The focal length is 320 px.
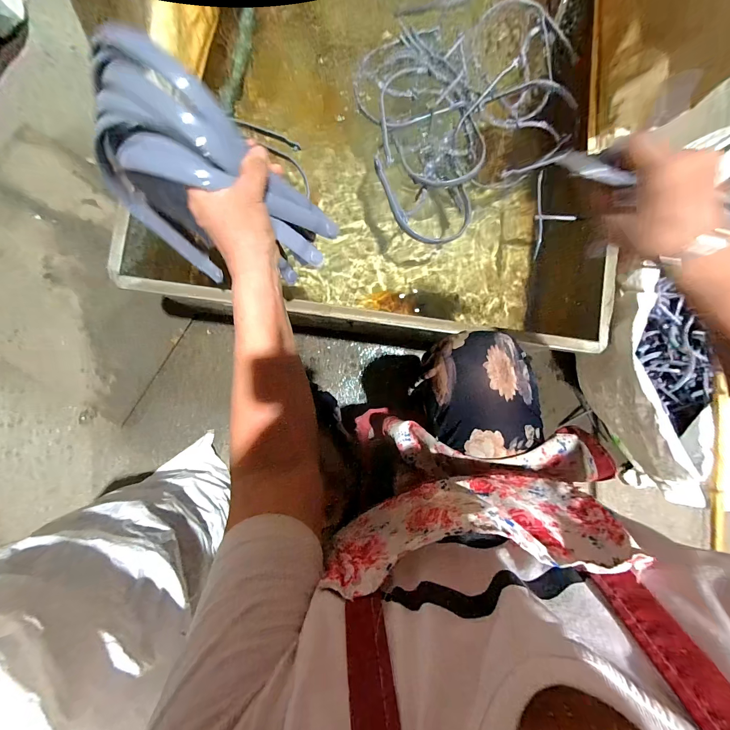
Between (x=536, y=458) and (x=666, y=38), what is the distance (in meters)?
0.711

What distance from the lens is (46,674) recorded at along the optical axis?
11.28 inches

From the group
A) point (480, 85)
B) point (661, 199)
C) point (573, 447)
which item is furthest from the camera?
point (480, 85)

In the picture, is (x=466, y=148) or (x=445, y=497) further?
(x=466, y=148)

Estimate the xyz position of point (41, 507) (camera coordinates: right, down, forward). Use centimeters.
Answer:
(-80.5, 35.6, 80.4)

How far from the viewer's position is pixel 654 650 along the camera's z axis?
0.474 feet

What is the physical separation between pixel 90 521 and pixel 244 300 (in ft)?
1.612

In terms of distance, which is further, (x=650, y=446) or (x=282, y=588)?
(x=650, y=446)

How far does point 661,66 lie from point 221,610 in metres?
0.906

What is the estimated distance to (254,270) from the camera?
0.295 metres

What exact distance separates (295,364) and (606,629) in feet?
0.936

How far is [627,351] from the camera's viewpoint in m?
0.509

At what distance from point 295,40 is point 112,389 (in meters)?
0.851

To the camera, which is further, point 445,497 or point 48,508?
point 48,508

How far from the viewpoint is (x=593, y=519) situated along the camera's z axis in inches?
9.14

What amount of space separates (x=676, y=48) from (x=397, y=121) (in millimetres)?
445

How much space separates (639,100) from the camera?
55.1cm

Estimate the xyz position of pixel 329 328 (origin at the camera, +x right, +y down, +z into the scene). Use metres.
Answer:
(-0.087, -0.090, 0.798)

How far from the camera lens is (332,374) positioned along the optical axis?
2.620 feet

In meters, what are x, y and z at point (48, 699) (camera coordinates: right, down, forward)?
(-0.269, 0.284, 0.274)

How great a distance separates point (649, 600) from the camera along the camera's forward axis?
0.545ft

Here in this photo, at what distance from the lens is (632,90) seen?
558 mm

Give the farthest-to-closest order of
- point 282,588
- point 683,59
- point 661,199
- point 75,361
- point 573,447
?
1. point 75,361
2. point 683,59
3. point 573,447
4. point 661,199
5. point 282,588
